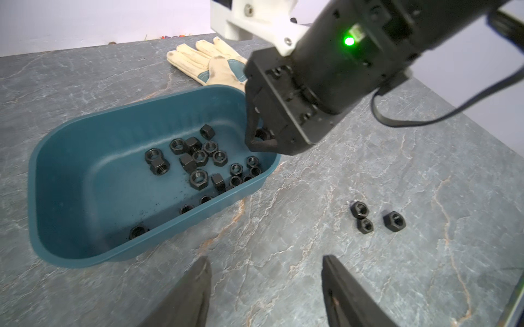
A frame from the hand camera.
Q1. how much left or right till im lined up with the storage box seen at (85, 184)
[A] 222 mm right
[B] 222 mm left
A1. B

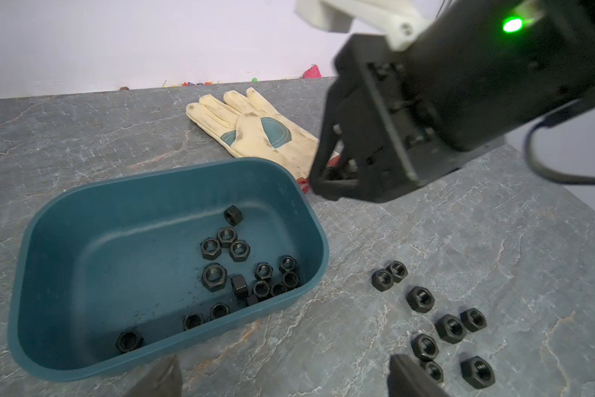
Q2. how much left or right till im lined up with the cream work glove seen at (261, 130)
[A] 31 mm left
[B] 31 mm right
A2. A

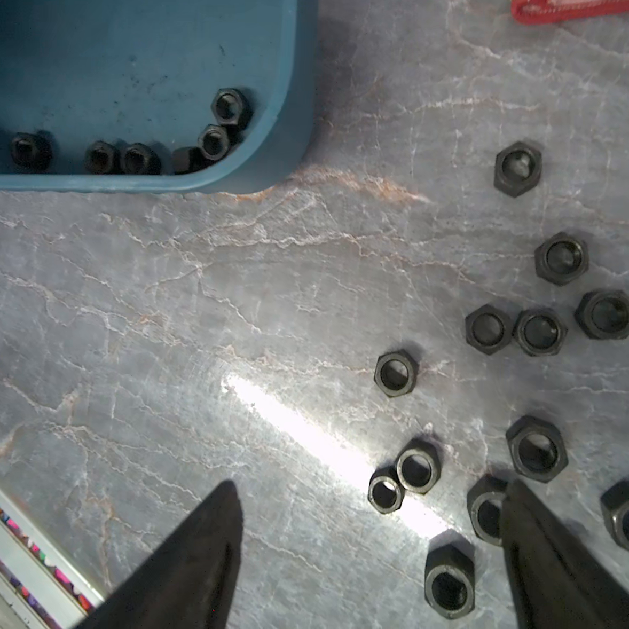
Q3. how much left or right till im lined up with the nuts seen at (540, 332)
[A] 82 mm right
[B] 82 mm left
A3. A

